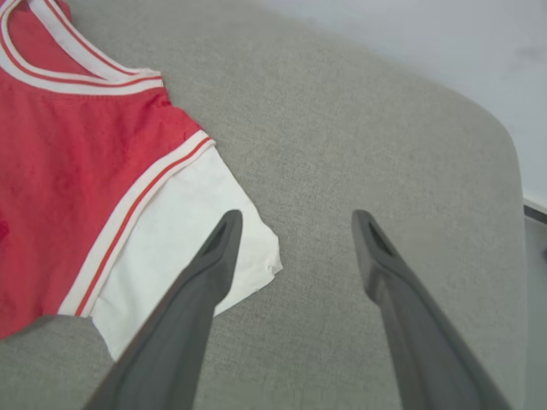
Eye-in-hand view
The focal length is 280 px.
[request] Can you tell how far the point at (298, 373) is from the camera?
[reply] approximately 208 mm
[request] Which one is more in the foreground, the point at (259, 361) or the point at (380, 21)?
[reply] the point at (259, 361)
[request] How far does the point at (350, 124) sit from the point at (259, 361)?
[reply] approximately 239 mm
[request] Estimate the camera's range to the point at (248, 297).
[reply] approximately 219 mm
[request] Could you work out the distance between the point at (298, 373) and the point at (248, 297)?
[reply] approximately 68 mm
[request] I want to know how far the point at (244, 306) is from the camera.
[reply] approximately 217 mm
